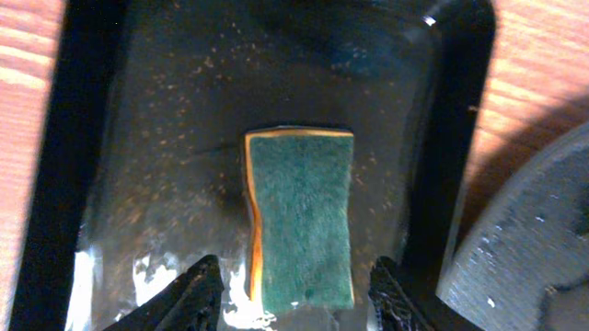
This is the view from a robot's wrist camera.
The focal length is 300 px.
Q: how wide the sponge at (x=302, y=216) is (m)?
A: 0.046 metres.
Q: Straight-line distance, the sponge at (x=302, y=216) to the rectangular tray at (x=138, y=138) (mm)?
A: 96 millimetres.
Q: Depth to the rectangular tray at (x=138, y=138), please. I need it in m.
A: 0.158 metres.
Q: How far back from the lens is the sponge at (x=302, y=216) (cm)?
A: 14.3 centimetres.
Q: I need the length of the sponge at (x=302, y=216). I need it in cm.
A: 8.8 centimetres.
